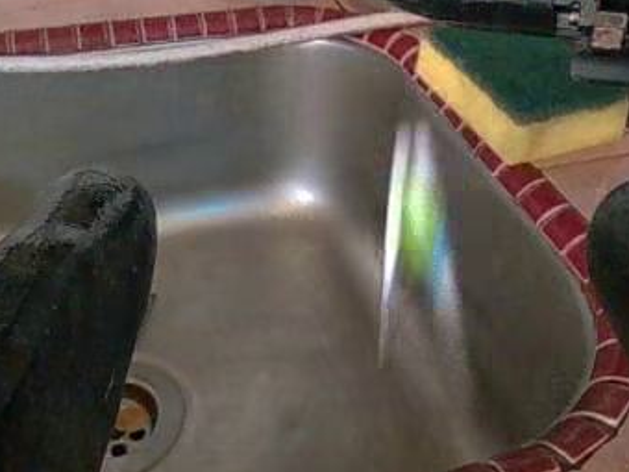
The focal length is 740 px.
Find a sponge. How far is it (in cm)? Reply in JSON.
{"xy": [520, 87], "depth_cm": 37.5}
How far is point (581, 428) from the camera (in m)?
0.243
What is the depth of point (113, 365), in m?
0.087
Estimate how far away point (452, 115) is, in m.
0.403
